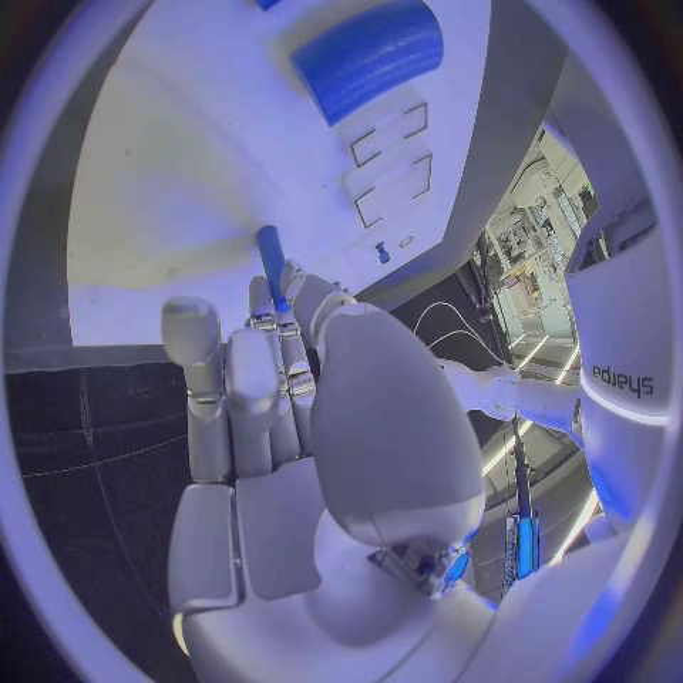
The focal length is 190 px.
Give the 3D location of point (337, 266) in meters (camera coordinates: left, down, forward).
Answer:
(-0.004, -0.076, 0.240)

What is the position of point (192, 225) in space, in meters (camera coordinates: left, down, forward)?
(0.090, -0.059, 0.094)

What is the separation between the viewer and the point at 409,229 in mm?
228

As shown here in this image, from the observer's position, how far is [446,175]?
0.16 meters

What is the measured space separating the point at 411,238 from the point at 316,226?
0.16 meters

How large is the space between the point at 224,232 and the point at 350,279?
20.5 cm

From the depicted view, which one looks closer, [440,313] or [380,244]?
[380,244]

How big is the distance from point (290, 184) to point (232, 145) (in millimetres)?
46

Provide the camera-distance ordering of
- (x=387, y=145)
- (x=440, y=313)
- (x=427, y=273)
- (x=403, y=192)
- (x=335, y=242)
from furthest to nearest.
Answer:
(x=440, y=313) → (x=427, y=273) → (x=335, y=242) → (x=403, y=192) → (x=387, y=145)

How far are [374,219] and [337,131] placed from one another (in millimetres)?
76

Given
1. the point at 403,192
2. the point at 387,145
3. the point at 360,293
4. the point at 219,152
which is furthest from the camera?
the point at 360,293

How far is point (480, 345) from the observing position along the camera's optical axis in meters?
0.63

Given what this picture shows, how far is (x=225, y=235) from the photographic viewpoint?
0.12m

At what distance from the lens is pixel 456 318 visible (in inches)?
26.35

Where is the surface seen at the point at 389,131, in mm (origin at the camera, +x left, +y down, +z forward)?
(-34, -106, 91)

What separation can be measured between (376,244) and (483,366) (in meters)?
0.69

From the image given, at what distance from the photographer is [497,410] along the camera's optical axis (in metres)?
0.39

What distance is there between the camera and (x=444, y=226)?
26.6 centimetres

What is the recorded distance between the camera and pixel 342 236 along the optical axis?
0.620 ft

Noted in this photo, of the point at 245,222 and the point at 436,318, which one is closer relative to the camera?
the point at 245,222

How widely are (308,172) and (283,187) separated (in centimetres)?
1.8

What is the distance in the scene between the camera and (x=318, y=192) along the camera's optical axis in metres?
0.13

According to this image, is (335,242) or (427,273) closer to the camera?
(335,242)
